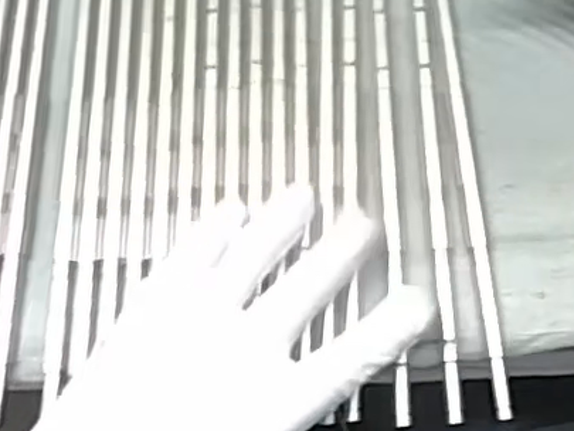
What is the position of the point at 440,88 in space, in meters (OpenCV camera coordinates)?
(0.068, -0.056, 0.345)

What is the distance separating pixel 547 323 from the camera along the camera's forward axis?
31.5 centimetres

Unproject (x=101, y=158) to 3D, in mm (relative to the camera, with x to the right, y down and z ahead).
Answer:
(-77, -25, 368)

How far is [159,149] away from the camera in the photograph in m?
0.36

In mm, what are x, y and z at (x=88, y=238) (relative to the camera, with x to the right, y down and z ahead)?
(-80, 9, 359)

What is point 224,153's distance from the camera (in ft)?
1.17

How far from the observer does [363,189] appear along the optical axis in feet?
1.11

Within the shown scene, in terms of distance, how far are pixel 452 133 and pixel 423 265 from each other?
59mm

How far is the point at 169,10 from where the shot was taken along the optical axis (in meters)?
0.38

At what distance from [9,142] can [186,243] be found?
0.10 m

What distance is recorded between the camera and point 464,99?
13.47 inches

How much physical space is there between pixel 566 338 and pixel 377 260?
0.274 ft

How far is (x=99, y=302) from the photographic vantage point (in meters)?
0.35

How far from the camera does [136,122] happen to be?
0.37 m

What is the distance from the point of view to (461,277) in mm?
325

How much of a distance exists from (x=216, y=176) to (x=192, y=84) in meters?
0.05

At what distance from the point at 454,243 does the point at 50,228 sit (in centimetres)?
17.1
